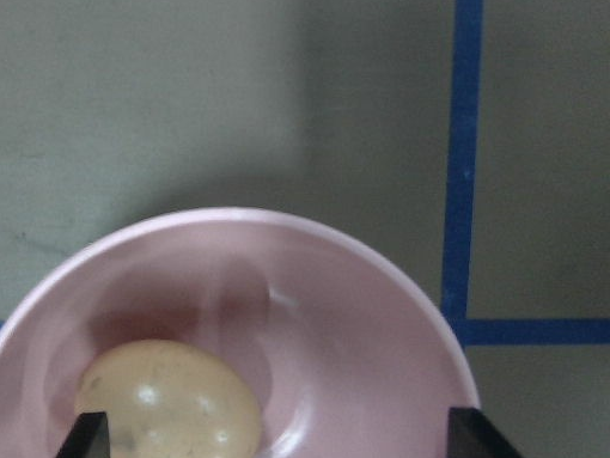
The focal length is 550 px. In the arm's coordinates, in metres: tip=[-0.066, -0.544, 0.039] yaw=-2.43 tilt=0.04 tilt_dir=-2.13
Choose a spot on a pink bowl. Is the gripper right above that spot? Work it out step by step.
Pink bowl: pixel (353, 365)
Spot straight below the gripper: (262, 380)
Offset right in the image ~ 0.030 m
Offset up in the image ~ 0.009 m
Image right, in the arm's axes = (cos(yaw), sin(yaw)) = (cos(-2.43), sin(-2.43)) = (-0.757, -0.653)
Image up, in the arm's axes = (-sin(yaw), cos(yaw)) = (0.653, -0.757)
Move = offset right * image right + offset up * image up = 0.030 * (-0.757, -0.653) + 0.009 * (0.653, -0.757) = (-0.017, -0.026) m
Target = tip + move = (-0.066, -0.544) + (-0.017, -0.026) = (-0.083, -0.570) m
Length of the move = sqrt((-0.017)**2 + (-0.026)**2) = 0.031 m
Lined up (within 0.02 m)? 0.031 >= 0.02, so no
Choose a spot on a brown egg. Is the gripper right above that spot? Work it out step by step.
Brown egg: pixel (183, 414)
Spot straight below the gripper: (262, 380)
Offset right in the image ~ -0.026 m
Offset up in the image ~ 0.001 m
Image right, in the arm's axes = (cos(yaw), sin(yaw)) = (cos(-2.43), sin(-2.43)) = (-0.757, -0.653)
Image up, in the arm's axes = (-sin(yaw), cos(yaw)) = (0.653, -0.757)
Move = offset right * image right + offset up * image up = -0.026 * (-0.757, -0.653) + 0.001 * (0.653, -0.757) = (0.020, 0.016) m
Target = tip + move = (-0.066, -0.544) + (0.020, 0.016) = (-0.046, -0.528) m
Length of the move = sqrt(0.020**2 + 0.016**2) = 0.026 m
Lined up (within 0.02 m)? 0.026 >= 0.02, so no
